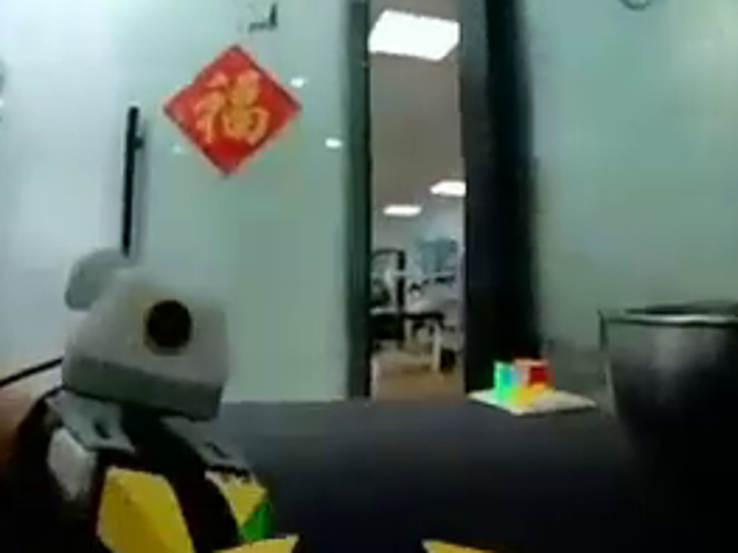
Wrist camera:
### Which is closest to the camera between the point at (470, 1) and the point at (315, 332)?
The point at (470, 1), I think.

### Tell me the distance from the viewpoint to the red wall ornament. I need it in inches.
Around 70.7 inches.

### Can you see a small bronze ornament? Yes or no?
No.

